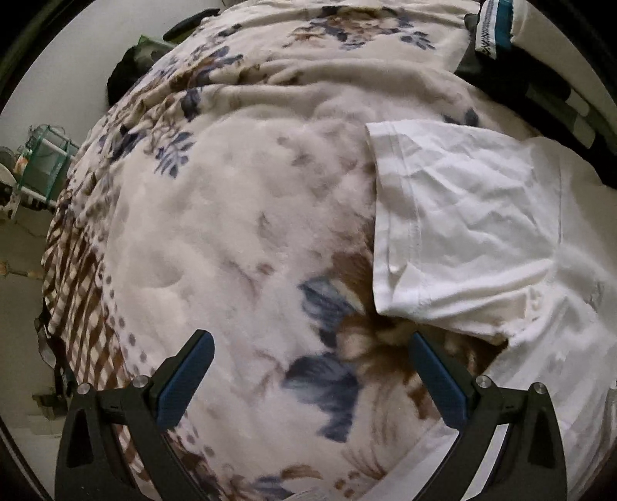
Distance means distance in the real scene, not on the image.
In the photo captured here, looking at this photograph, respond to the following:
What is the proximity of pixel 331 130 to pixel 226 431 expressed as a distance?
239mm

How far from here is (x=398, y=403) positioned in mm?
119

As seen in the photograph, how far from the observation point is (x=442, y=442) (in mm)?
98

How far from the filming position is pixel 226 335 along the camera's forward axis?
14.5 centimetres

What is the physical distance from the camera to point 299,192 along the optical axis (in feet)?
0.50

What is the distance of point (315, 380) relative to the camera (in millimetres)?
130

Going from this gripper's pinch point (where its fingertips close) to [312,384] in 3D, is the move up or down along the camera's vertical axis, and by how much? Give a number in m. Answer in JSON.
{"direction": "down", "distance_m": 0.039}

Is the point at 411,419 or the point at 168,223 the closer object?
the point at 411,419

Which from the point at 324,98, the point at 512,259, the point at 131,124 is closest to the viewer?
the point at 512,259

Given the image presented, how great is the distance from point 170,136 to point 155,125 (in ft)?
0.21

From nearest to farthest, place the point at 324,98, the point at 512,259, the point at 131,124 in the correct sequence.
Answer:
the point at 512,259 → the point at 324,98 → the point at 131,124

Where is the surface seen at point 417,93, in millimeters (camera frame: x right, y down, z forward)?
(91, -144, 149)

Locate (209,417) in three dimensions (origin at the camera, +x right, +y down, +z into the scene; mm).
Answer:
(-77, 118, 137)

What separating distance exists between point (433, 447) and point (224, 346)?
155mm

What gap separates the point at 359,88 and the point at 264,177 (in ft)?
0.39

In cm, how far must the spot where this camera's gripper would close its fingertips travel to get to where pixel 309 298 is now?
1.5

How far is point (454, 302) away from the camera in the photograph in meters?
0.11

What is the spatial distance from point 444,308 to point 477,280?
3.3 centimetres

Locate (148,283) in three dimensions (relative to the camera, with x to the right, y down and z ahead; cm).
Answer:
(-13.7, 1.8, 16.5)

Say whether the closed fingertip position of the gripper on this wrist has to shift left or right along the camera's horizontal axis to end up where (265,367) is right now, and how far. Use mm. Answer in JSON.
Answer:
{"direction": "left", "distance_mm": 28}

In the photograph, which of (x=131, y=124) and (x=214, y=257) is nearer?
(x=214, y=257)

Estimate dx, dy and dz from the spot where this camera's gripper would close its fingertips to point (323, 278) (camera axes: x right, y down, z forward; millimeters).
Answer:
(7, -25, 8)

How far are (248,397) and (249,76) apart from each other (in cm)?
28.9

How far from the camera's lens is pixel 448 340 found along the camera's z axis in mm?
118

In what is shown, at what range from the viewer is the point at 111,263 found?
0.18 metres

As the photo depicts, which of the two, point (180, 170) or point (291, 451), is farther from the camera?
point (180, 170)

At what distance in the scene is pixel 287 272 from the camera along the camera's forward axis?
143mm
